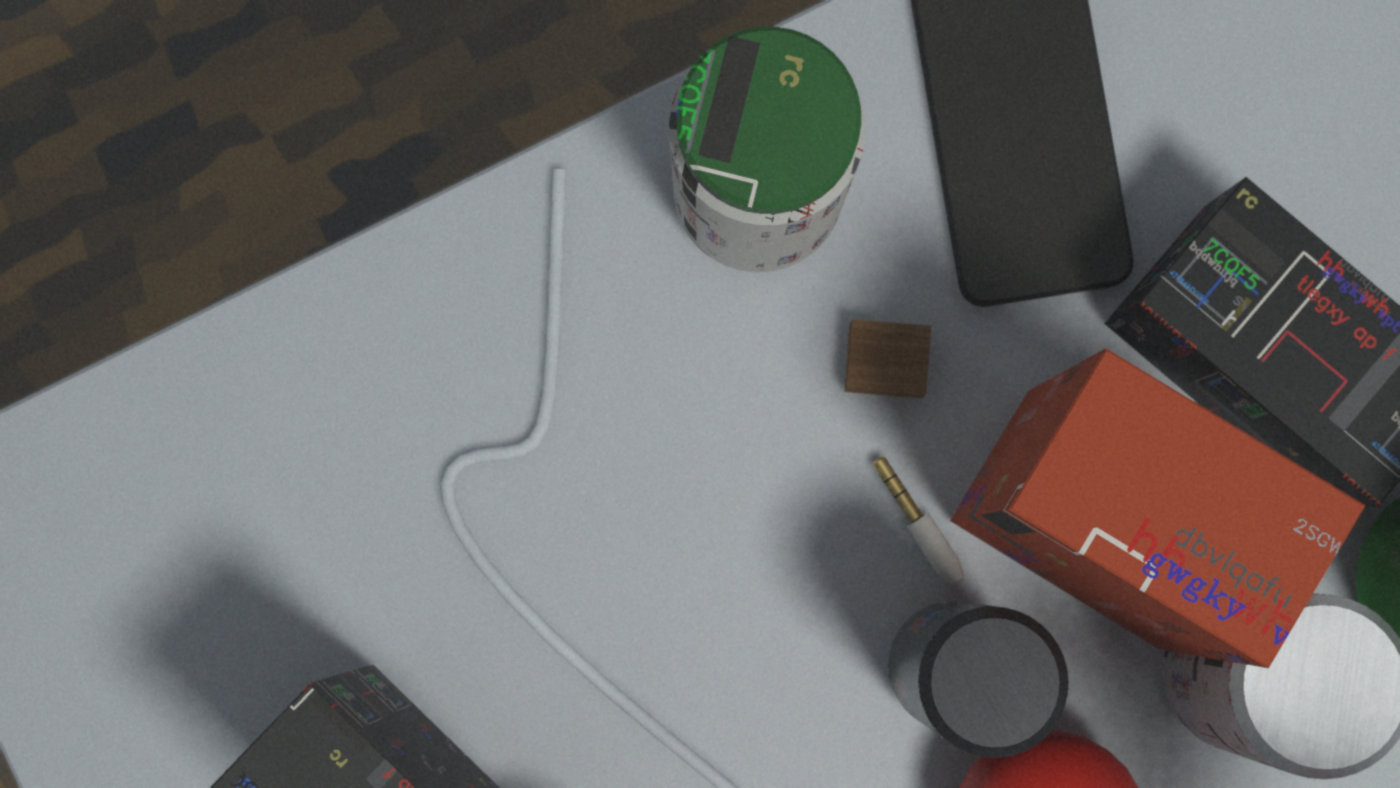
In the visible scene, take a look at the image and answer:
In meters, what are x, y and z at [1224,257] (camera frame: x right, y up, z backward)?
(0.202, 0.053, -0.831)

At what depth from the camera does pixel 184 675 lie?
891 mm

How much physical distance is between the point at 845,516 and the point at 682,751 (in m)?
0.118

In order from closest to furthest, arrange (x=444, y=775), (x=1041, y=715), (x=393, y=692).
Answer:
1. (x=1041, y=715)
2. (x=444, y=775)
3. (x=393, y=692)

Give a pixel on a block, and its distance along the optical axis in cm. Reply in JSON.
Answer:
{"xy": [887, 358], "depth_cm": 88.3}

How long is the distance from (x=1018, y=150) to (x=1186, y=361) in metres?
0.117

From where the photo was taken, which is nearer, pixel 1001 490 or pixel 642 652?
pixel 1001 490

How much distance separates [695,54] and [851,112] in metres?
1.008

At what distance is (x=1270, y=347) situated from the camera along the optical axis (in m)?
0.828

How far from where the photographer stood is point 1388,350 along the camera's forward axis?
2.716ft

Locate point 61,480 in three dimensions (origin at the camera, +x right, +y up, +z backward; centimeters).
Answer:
(-26.6, -3.6, -89.7)

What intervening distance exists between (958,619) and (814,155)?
17.1cm

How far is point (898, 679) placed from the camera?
0.842 metres

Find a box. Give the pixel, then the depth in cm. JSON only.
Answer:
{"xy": [1276, 339], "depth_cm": 82.8}

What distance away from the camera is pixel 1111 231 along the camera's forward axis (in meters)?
0.897

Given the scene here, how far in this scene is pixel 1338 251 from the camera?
90.4 centimetres

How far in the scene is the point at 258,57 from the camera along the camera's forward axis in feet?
5.738

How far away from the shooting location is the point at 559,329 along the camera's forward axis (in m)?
0.898
